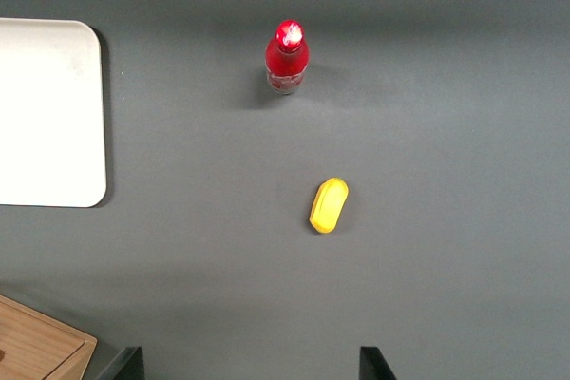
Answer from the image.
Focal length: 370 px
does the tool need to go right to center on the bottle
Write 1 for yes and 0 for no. 1
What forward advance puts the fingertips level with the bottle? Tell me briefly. 25.9 cm from the fingertips.
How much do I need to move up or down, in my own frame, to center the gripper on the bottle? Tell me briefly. About 20.6 cm up.
